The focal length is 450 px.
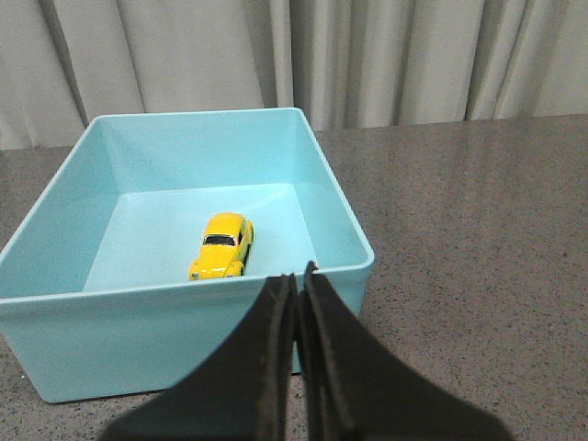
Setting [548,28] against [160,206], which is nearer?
[160,206]

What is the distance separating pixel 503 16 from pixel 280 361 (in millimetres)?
782

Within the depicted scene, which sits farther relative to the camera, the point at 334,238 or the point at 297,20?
the point at 297,20

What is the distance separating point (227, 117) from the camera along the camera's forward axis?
1.733 ft

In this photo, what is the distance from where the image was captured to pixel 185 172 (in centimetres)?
55.8

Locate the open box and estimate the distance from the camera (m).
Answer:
[335, 197], 0.366 m

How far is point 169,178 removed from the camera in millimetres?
560

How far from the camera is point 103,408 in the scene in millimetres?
308

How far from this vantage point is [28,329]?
0.875ft

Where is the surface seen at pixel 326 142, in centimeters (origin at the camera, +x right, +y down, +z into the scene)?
(5.1, -9.1, 71.7)

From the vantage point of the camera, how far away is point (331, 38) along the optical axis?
696 mm

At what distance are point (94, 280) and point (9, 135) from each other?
15.59 inches

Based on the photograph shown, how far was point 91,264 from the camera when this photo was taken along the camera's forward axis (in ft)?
1.44

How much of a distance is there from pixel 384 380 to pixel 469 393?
0.953 feet

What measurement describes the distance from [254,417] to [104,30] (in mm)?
664

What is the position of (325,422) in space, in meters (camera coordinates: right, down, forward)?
(0.005, 0.037, 0.075)

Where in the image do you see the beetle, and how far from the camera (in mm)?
[221,244], 413 mm

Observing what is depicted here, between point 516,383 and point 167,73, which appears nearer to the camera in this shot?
point 516,383

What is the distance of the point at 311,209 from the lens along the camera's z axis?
0.46 m
